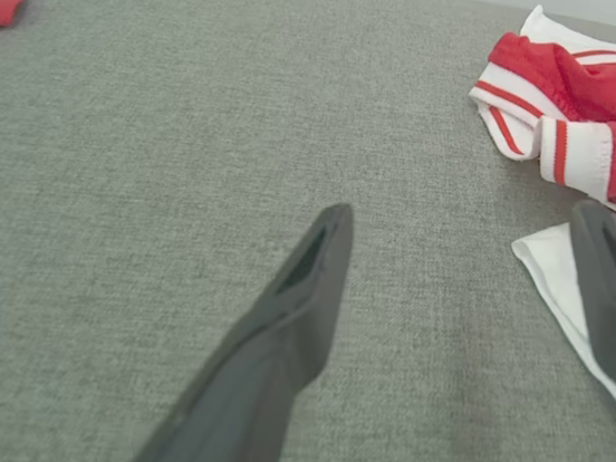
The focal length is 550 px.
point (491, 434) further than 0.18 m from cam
No
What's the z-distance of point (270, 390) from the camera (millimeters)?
Estimated at 77 mm.
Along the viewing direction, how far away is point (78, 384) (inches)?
Its depth is about 6.1 in.
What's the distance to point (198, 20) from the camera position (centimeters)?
Point (198, 20) sits about 29.2 cm away.
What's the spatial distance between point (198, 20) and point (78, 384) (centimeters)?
It's about 20.0 cm.
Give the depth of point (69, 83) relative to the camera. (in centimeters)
It's 24.4 cm away.
